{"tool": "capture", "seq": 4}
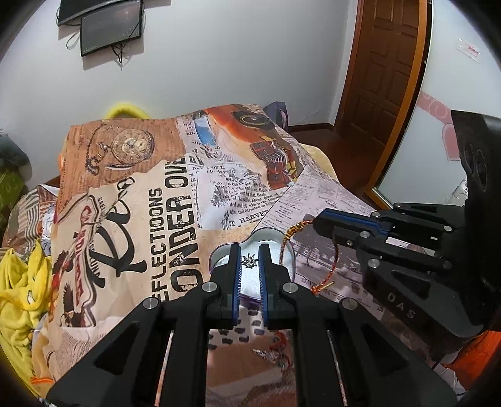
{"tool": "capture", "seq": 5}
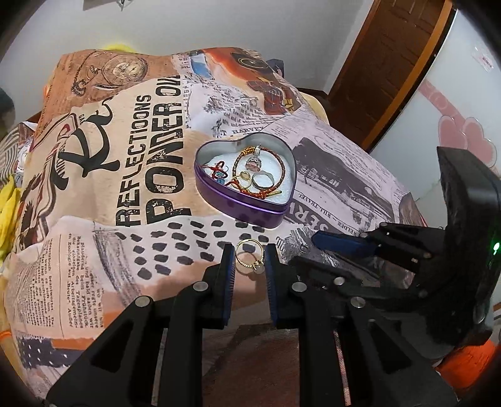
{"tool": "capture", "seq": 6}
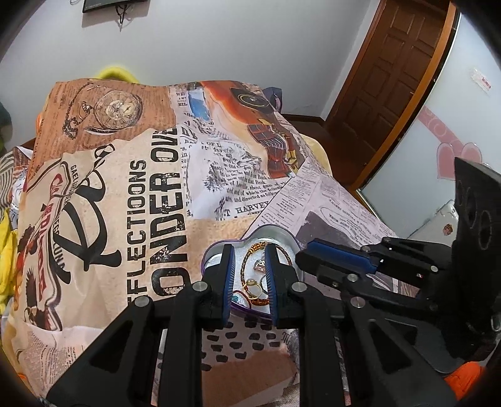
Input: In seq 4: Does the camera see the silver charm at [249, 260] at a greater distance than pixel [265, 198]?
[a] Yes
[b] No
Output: [b]
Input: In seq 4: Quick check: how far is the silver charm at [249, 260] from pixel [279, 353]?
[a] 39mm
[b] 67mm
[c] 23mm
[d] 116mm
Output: [d]
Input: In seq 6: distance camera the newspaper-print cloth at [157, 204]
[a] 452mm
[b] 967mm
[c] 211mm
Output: [c]
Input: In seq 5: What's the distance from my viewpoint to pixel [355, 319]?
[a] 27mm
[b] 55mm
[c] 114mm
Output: [b]
